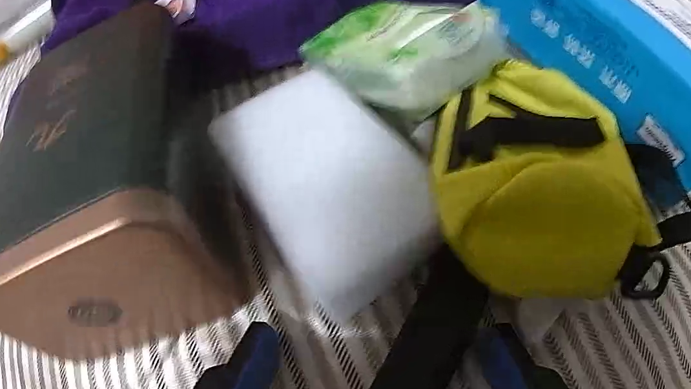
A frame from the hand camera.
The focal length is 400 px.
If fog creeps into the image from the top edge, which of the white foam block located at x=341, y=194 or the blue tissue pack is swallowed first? The blue tissue pack.
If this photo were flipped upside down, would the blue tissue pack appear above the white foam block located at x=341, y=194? No.
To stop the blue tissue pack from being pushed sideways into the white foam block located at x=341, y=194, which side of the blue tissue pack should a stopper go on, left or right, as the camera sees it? Left.
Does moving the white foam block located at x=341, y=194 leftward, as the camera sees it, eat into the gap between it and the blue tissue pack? No.
